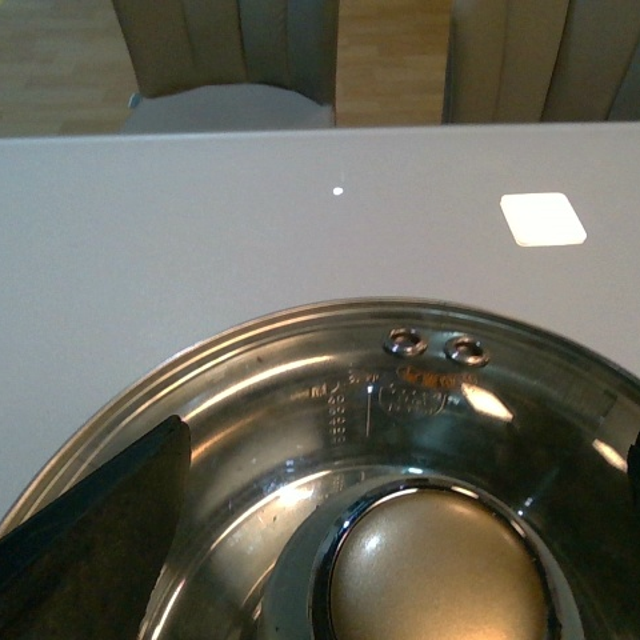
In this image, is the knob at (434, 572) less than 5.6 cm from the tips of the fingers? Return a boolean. true
